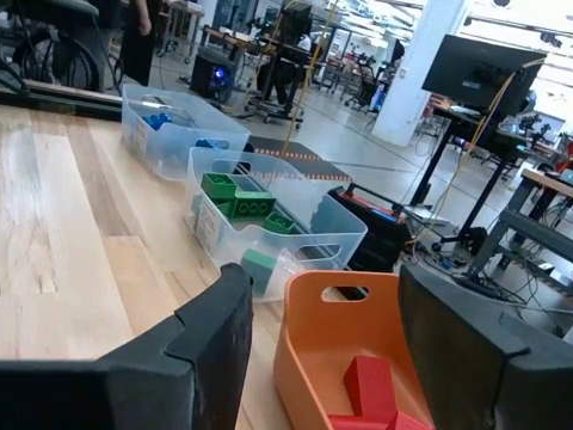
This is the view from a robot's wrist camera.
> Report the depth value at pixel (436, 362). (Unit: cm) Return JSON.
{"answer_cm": 8.4}
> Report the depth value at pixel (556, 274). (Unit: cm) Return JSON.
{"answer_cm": 289.8}
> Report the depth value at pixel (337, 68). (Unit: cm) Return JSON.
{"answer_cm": 507.8}
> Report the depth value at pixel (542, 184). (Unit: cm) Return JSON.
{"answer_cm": 249.8}
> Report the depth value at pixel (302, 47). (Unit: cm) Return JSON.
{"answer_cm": 410.5}
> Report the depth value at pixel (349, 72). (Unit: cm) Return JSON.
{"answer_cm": 512.2}
